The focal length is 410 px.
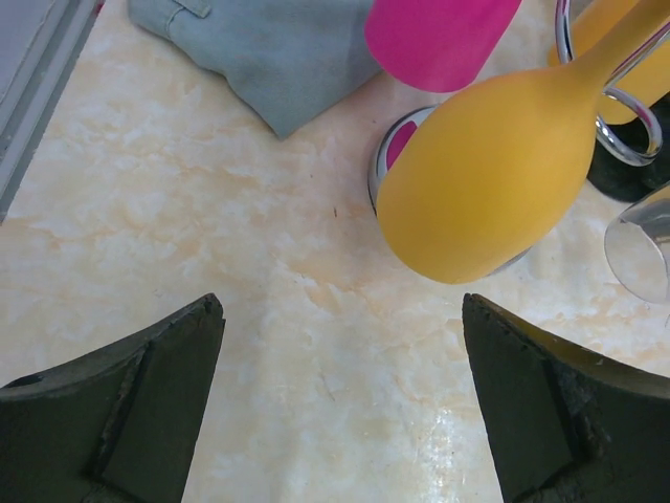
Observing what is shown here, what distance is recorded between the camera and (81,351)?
0.793 feet

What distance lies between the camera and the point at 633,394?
0.061 metres

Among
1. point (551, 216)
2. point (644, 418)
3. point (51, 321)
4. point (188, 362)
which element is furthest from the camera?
point (51, 321)

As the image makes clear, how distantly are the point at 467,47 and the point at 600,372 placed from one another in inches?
8.31

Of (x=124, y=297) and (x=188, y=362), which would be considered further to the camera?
(x=124, y=297)

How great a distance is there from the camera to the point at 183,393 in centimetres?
11.3

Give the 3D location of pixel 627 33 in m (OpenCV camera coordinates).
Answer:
(0.086, -0.065, 0.121)

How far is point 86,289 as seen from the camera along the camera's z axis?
25.3cm

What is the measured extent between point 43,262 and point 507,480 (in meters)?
0.277

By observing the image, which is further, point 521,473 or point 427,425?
point 427,425

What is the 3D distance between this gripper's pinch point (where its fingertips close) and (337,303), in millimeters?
136

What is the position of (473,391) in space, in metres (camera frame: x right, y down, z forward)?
(0.093, 0.097, 0.285)

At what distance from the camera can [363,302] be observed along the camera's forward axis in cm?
28.9

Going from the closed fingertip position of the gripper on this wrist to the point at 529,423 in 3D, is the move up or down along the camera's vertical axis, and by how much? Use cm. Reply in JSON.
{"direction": "down", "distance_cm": 2.1}

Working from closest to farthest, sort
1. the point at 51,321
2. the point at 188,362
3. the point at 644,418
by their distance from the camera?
the point at 644,418 < the point at 188,362 < the point at 51,321

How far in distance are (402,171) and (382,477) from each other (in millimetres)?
189

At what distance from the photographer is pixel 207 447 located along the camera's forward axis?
0.240 m

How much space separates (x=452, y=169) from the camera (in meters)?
0.165

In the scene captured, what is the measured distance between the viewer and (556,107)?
13.8 centimetres

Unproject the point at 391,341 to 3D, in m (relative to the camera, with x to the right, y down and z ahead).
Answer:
(0.035, 0.062, 0.284)

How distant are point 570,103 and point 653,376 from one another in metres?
0.097

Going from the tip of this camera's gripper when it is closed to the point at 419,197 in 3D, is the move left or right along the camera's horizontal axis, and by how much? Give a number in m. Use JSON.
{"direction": "right", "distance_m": 0.035}

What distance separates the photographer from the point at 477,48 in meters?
0.237

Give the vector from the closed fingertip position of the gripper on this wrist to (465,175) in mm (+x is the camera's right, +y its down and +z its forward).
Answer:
(48, -49, 12)

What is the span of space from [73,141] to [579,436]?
328 millimetres

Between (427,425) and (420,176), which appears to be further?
(427,425)

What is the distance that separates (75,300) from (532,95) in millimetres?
268
